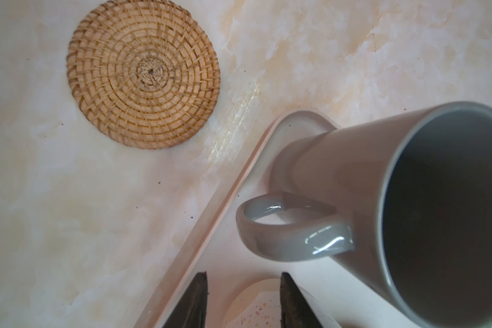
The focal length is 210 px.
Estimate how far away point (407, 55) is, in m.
0.212
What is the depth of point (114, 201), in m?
0.158
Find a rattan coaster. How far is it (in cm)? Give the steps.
Position in the image: (144, 72)
Opposite edges: (86, 117), (200, 28)
Apparent size = √((200 − 86)² + (117 − 28)²) = 145 px
True size ≈ 10.6 cm
Distance from the camera = focal length × true size / apparent size = 210 × 10.6 / 145 = 15.4 cm
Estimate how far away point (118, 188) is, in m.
0.159
